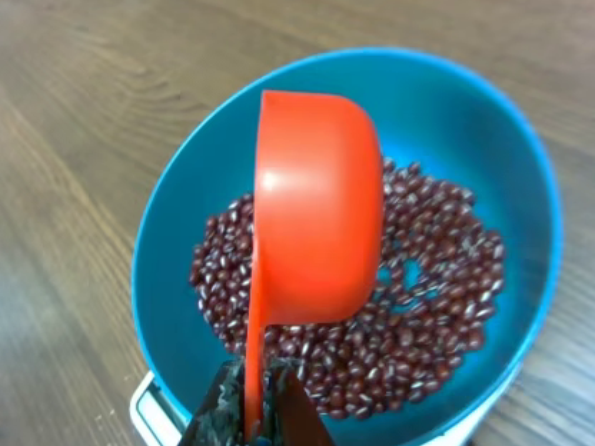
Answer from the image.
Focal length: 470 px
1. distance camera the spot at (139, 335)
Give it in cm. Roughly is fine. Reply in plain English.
Looking through the camera, the spot at (139, 335) is about 19 cm away.
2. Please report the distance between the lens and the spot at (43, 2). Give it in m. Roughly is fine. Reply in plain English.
The spot at (43, 2) is at a depth of 0.60 m.
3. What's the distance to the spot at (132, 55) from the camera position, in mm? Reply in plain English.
The spot at (132, 55) lies at roughly 462 mm from the camera.
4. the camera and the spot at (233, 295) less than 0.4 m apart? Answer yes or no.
Yes
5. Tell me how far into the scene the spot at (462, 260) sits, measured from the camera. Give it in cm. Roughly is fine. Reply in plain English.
The estimated depth of the spot at (462, 260) from the camera is 21 cm.
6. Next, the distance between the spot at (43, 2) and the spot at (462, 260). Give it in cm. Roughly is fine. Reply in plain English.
The spot at (462, 260) lies at a distance from the spot at (43, 2) of about 66 cm.
